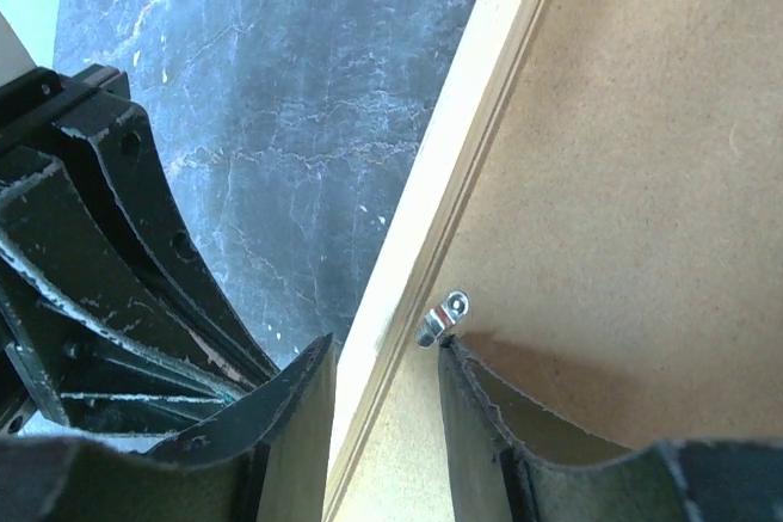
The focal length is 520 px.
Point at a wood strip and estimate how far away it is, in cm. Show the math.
Position in the image: (404, 299)
Endpoints: (382, 249), (436, 271)
Span in the image = sqrt((436 - 382)**2 + (271 - 249)**2) = 58 px
True span ~ 1.8 cm
Depth = focal length * true span / span in the image = 520 * 1.8 / 58 = 16.1 cm
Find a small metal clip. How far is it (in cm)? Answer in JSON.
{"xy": [449, 311], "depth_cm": 15.4}
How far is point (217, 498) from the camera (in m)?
0.049
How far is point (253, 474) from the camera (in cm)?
6.1
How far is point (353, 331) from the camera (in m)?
0.168
